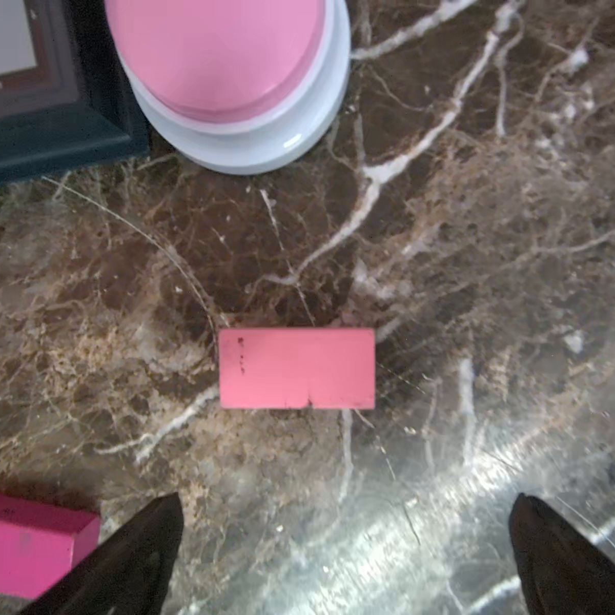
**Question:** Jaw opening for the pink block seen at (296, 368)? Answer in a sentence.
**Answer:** The width of the pink block seen at (296, 368) is 2.9 cm.

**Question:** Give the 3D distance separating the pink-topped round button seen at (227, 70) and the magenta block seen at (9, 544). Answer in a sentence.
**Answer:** The estimated distance from the magenta block seen at (9, 544) to the pink-topped round button seen at (227, 70) is 19.0 cm.

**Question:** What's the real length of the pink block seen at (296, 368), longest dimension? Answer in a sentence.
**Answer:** The maximum extent of the pink block seen at (296, 368) is roughly 6.1 cm.

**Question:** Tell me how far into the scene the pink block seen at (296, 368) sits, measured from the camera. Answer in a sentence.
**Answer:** The pink block seen at (296, 368) lies at roughly 13.3 cm from the camera.

